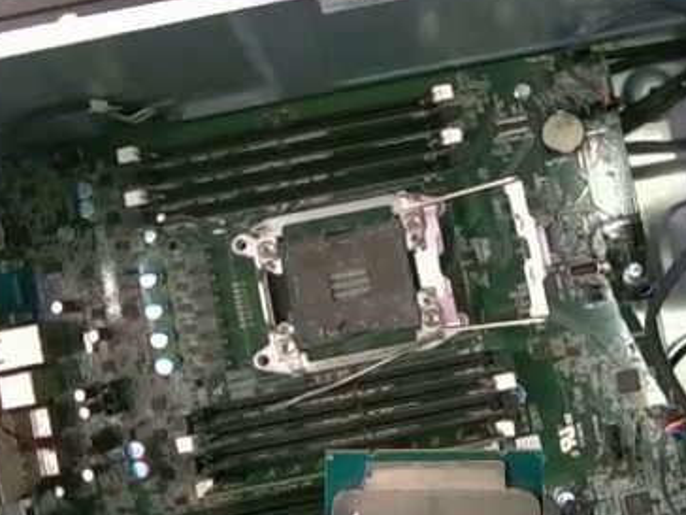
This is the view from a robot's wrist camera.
Say the depth of point (304, 321). Answer in a sentence. Its depth is about 356 millimetres.
Say the depth of the open socket at (347, 285). Answer in a sentence. Its depth is about 355 millimetres.
Say the depth of point (19, 383). Answer in a sentence. Its depth is about 336 millimetres.
